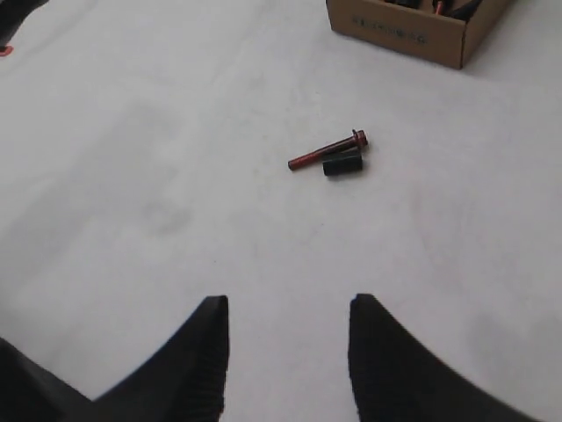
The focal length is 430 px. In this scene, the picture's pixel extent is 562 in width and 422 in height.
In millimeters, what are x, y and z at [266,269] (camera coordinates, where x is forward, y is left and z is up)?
(349, 17, -61)

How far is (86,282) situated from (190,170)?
0.14 meters

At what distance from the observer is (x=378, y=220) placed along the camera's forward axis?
1.134 feet

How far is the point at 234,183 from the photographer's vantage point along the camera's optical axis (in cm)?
39.9

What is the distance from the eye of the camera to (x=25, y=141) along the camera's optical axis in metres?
0.50

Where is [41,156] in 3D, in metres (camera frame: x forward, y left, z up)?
(0.481, 0.270, 0.040)

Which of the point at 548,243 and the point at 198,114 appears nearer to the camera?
the point at 548,243

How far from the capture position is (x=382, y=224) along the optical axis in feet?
1.13

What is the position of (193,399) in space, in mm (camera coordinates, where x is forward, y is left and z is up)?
(81, 18, -38)

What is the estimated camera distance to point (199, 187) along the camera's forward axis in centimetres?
40.6

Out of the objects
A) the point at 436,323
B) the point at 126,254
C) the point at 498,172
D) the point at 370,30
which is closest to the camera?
the point at 436,323

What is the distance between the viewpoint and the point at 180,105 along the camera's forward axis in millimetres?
468

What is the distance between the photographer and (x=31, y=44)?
0.60 metres

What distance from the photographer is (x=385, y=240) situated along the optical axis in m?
0.34

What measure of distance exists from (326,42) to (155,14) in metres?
0.25

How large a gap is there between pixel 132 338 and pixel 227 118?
0.729 feet

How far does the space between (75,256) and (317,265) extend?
0.23 meters

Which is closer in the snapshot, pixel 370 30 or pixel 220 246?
pixel 220 246

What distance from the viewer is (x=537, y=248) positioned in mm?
305

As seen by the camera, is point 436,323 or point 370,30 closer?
point 436,323

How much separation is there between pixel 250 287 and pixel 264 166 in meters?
0.11

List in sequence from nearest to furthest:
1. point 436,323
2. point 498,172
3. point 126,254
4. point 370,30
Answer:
point 436,323 → point 498,172 → point 126,254 → point 370,30

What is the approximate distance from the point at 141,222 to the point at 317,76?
22.3 centimetres
